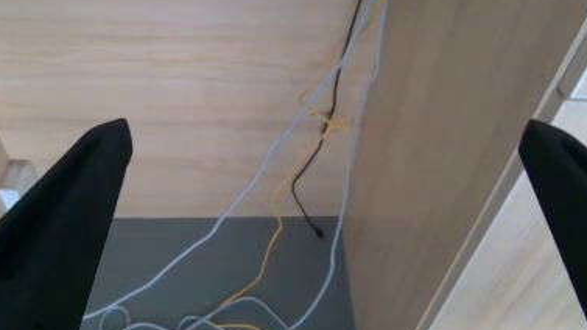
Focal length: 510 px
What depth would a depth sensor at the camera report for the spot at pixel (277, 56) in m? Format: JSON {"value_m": 0.930}
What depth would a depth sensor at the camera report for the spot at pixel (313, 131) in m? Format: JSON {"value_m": 1.063}
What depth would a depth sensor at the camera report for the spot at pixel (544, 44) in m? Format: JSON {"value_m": 0.403}
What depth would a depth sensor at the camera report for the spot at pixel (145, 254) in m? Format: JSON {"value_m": 1.180}
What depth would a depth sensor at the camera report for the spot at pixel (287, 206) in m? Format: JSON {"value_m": 1.239}
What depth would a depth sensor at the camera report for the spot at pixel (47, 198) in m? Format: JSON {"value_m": 0.099}
